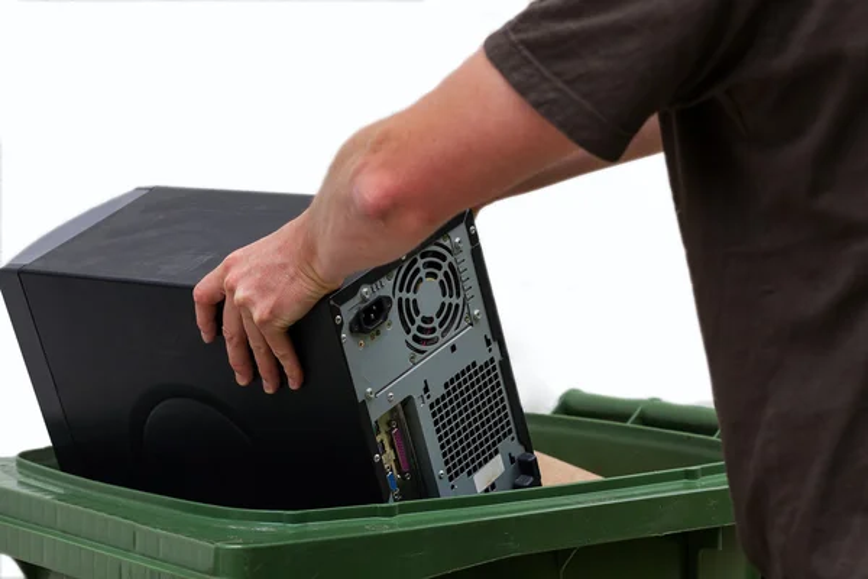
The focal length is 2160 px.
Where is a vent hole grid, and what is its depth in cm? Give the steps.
Position in the image: (472, 419)
Opposite edges: (453, 481), (489, 358)
Size in the image = √((489 − 453)² + (481 − 358)²) = 128 px
True size ≈ 10.0 cm
Distance = focal length × true size / size in the image = 2160 × 10.0 / 128 = 168.8 cm
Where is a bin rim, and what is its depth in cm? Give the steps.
Position in the image: (400, 511)
Opposite edges: (0, 482), (724, 476)
Size in the image = √((724 − 0)² + (482 − 476)²) = 724 px
True size ≈ 54.1 cm
Distance = focal length × true size / size in the image = 2160 × 54.1 / 724 = 161.4 cm
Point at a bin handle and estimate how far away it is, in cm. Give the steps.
Position in the image: (640, 413)
Opposite edges: (557, 401), (718, 424)
Size in the image = √((718 − 557)² + (424 − 401)²) = 163 px
True size ≈ 15.1 cm
Distance = focal length × true size / size in the image = 2160 × 15.1 / 163 = 200.1 cm
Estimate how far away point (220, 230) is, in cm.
168.8
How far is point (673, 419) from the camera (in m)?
1.985
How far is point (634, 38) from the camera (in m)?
1.253
